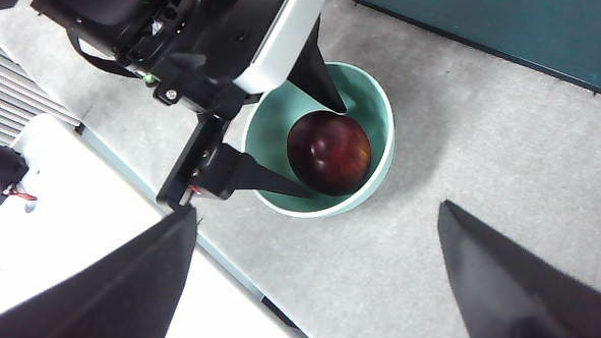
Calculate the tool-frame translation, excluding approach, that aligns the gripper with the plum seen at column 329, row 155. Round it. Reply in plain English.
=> The gripper should go 0.01 meters right and 0.07 meters down.
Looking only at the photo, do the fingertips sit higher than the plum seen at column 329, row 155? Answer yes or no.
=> No.
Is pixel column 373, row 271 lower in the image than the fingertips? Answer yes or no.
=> Yes.
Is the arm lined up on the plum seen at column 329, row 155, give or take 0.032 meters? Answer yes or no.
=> No
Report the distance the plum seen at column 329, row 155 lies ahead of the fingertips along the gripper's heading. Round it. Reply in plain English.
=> 0.17 meters from the fingertips.
